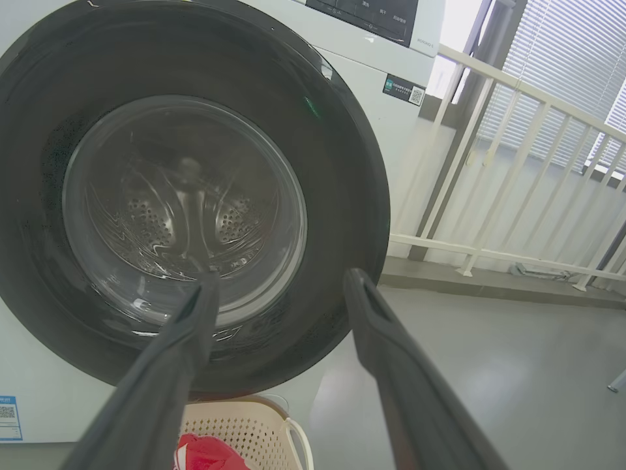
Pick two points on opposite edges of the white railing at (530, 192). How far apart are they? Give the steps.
Actual size ≈ 87.7 cm
Edges: (500, 259), (572, 105)
Size in the image = √((572 - 500)² + (259 - 105)²) = 170 px
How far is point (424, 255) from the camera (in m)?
1.835
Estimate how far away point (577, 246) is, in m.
1.980
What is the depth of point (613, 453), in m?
0.793
